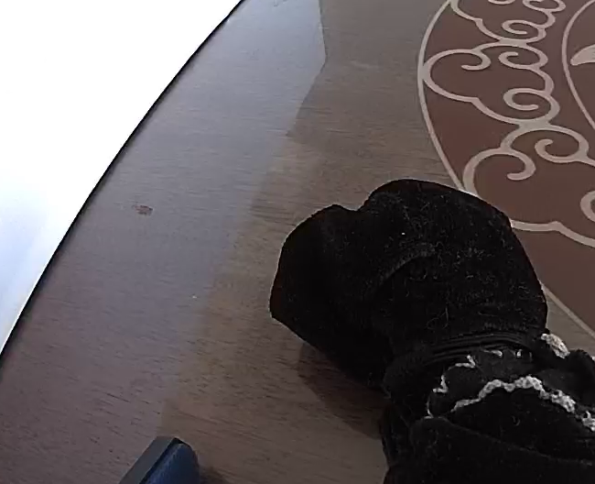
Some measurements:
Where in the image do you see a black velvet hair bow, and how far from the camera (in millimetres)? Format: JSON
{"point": [470, 428], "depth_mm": 75}
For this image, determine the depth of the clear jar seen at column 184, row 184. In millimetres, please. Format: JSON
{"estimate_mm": null}
